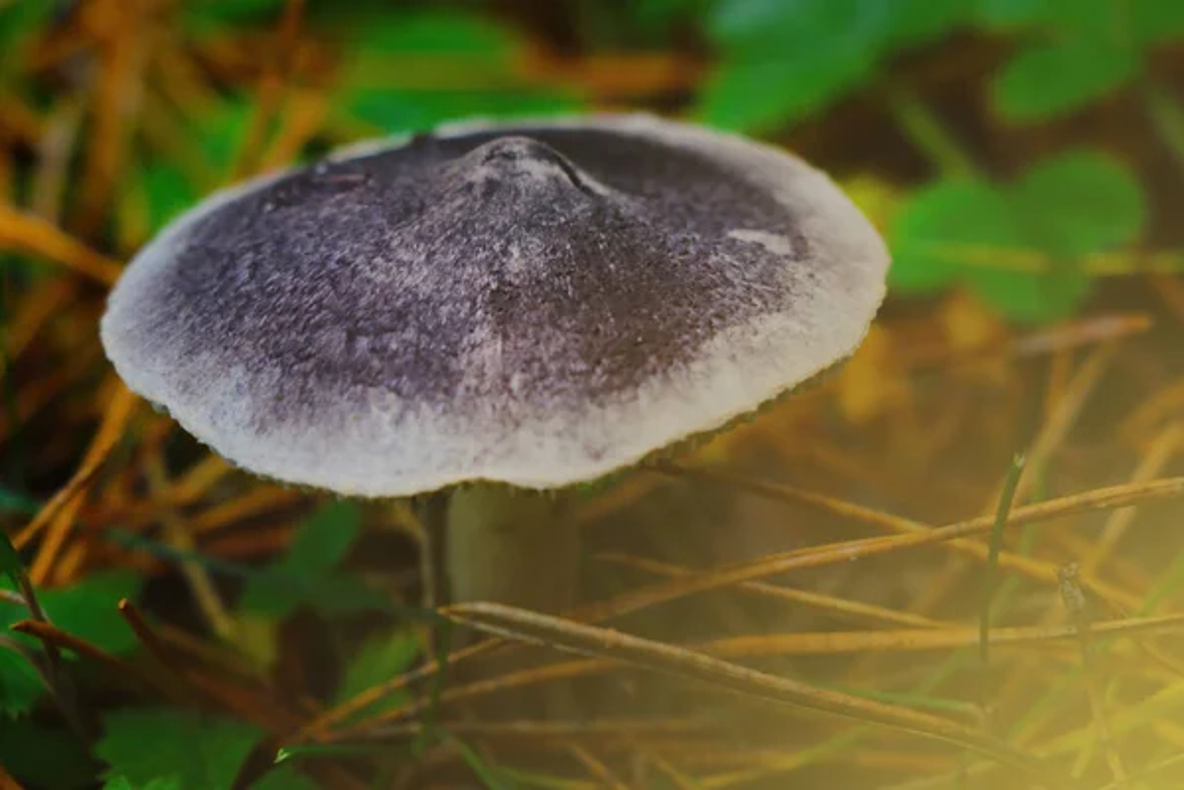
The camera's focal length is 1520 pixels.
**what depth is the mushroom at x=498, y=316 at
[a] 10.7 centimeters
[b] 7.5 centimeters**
[a] 10.7 centimeters

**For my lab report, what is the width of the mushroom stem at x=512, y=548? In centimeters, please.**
1.1 centimeters

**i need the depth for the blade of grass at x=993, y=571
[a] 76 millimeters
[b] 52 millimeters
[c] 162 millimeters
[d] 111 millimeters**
[d] 111 millimeters

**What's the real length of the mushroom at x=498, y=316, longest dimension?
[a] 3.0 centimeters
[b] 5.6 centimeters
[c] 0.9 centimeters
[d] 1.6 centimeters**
[b] 5.6 centimeters

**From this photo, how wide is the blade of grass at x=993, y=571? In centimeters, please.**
0.1 centimeters

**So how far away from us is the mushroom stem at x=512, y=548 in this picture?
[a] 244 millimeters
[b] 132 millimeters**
[b] 132 millimeters

